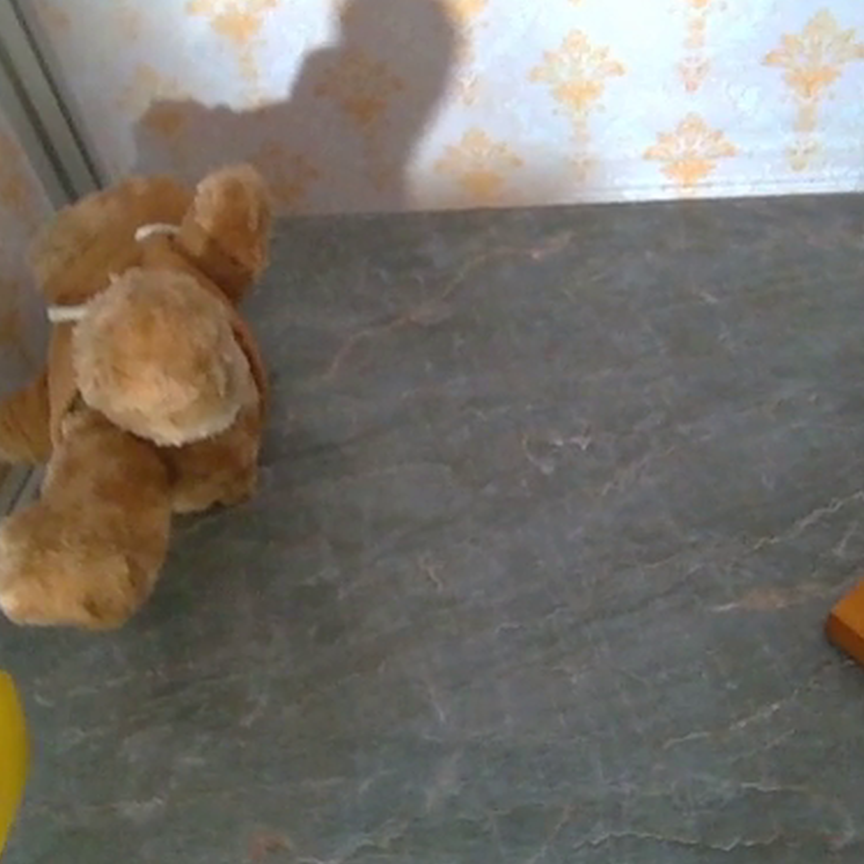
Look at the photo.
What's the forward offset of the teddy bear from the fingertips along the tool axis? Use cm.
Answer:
24.3 centimeters.
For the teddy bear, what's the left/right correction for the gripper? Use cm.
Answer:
Left by 12.2 centimeters.
